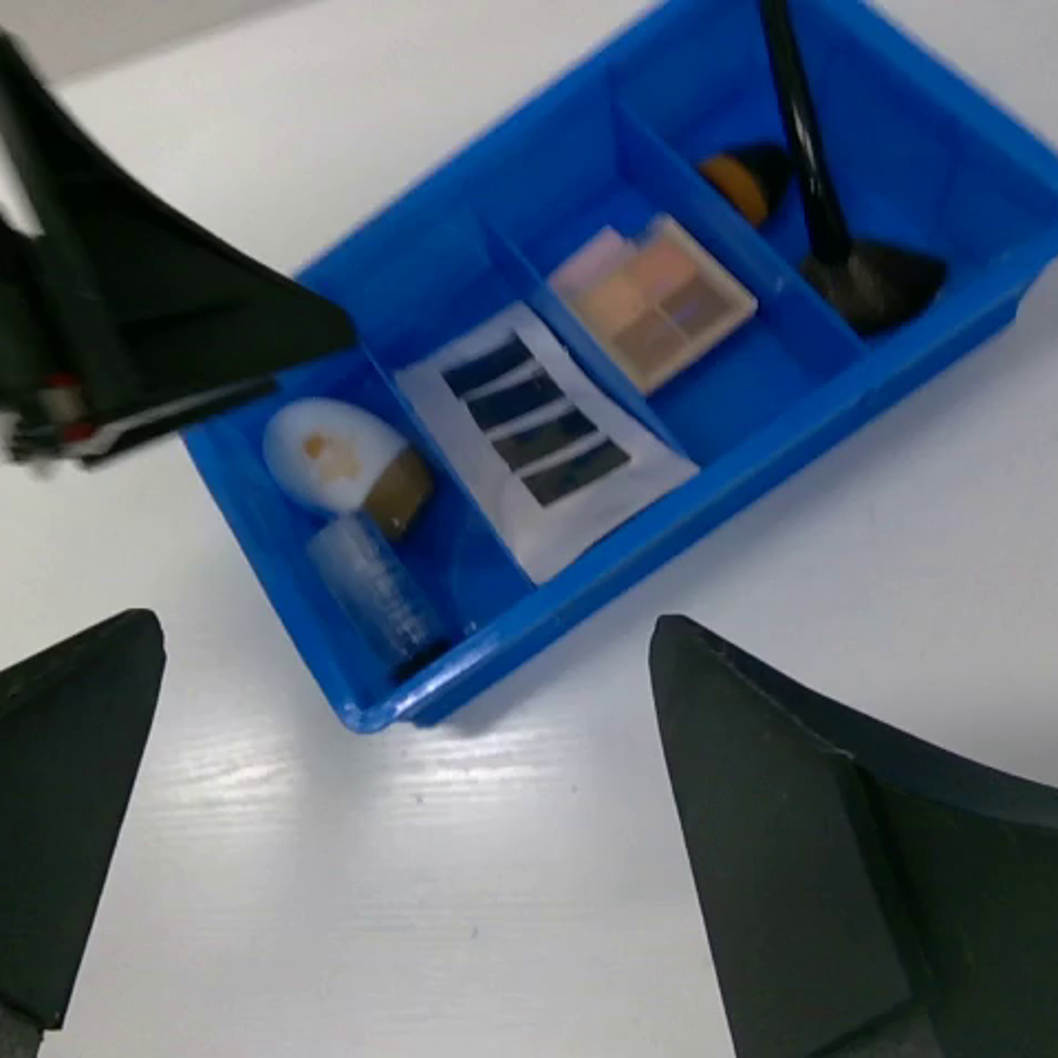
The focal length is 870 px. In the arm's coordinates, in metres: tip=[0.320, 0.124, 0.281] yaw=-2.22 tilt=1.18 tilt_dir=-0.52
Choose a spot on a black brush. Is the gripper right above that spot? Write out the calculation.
Black brush: pixel (880, 285)
Spot straight below the gripper: (602, 723)
Gap right in the picture ≈ 0.138 m
Gap up in the picture ≈ 0.192 m
Picture right, in the arm's axes = (cos(yaw), sin(yaw)) = (cos(-2.22), sin(-2.22)) = (-0.605, -0.797)
Picture up, in the arm's axes = (-sin(yaw), cos(yaw)) = (0.797, -0.605)
Move = gap right · picture right + gap up · picture up = 0.138 · (-0.605, -0.797) + 0.192 · (0.797, -0.605) = (0.070, -0.226) m
Target = tip + move = (0.320, 0.124) + (0.070, -0.226) = (0.390, -0.102) m
Length of the move = √(0.070² + (-0.226)²) = 0.237 m
Lined up (within 0.02 m)? 0.237 ≥ 0.02, so no
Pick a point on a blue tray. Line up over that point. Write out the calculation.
Blue tray: pixel (937, 175)
Spot straight below the gripper: (602, 723)
Gap right in the picture ≈ 0.160 m
Gap up in the picture ≈ 0.224 m
Picture right, in the arm's axes = (cos(yaw), sin(yaw)) = (cos(-2.22), sin(-2.22)) = (-0.605, -0.797)
Picture up, in the arm's axes = (-sin(yaw), cos(yaw)) = (0.797, -0.605)
Move = gap right · picture right + gap up · picture up = 0.160 · (-0.605, -0.797) + 0.224 · (0.797, -0.605) = (0.082, -0.263) m
Target = tip + move = (0.320, 0.124) + (0.082, -0.263) = (0.402, -0.139) m
Length of the move = √(0.082² + (-0.263)²) = 0.275 m
Lined up before moving (within 0.02 m)? 0.275 ≥ 0.02, so no
